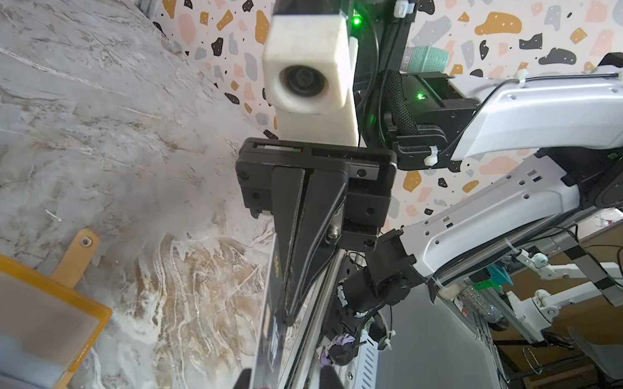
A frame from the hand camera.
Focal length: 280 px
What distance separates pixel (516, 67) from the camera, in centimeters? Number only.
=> 61.9
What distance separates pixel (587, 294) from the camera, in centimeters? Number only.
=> 110.1
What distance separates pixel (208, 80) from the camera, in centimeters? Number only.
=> 67.9
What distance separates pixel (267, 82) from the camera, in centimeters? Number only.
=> 12.7
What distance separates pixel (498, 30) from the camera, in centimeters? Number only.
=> 60.9
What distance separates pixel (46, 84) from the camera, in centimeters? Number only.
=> 36.7
